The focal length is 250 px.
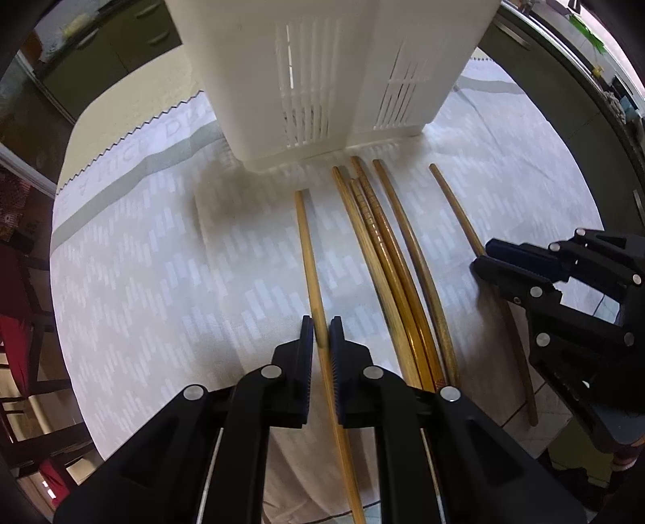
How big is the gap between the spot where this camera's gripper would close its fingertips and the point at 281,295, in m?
0.028

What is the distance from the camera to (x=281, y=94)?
0.286 ft

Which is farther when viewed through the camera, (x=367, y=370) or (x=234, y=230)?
(x=234, y=230)

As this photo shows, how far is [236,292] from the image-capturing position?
0.429 feet

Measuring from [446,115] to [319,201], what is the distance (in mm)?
140

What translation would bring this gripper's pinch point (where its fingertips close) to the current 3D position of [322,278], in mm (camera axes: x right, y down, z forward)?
(1, -27, 3)

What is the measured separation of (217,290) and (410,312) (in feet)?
0.356

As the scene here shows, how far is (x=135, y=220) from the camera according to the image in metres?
0.138

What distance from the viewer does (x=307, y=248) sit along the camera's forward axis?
0.135 metres

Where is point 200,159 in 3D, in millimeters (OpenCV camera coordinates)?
(-84, -73, 147)

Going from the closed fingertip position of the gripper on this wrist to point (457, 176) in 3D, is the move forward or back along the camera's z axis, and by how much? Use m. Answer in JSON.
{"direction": "forward", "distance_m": 0.019}

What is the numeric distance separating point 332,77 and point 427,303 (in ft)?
0.415

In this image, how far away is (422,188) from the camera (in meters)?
0.146

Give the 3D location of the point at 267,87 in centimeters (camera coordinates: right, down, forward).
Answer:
(-2.2, -7.2, 8.0)

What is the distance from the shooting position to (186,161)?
14.7 cm

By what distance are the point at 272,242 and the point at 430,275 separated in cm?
9.3

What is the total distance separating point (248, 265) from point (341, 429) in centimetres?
10.6

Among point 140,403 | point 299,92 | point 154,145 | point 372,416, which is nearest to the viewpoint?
point 372,416

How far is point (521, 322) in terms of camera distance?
0.131m

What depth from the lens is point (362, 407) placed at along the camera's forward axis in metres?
0.069

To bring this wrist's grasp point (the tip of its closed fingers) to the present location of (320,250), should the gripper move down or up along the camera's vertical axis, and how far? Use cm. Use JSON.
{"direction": "up", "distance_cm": 4.3}

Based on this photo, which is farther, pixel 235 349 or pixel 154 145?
pixel 154 145

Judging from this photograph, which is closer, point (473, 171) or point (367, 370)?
point (367, 370)

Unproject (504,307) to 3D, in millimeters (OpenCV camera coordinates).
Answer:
(124, 29, 133)

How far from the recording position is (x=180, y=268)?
0.132 m

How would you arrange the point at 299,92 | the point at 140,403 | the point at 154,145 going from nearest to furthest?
the point at 299,92
the point at 140,403
the point at 154,145

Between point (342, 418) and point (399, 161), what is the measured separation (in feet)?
0.495
